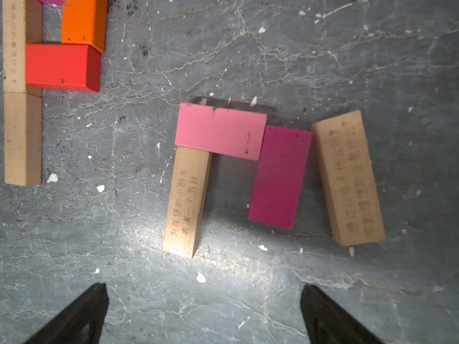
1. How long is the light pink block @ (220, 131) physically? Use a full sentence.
The physical length of the light pink block @ (220, 131) comes to roughly 2.3 in.
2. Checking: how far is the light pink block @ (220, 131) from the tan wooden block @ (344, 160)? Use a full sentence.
The tan wooden block @ (344, 160) lies at a distance from the light pink block @ (220, 131) of about 3.1 in.
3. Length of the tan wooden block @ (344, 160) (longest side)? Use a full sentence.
The object referred to as the tan wooden block @ (344, 160) is roughly 2.9 in long.
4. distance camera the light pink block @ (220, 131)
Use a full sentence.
The depth at the light pink block @ (220, 131) is 5.4 in.
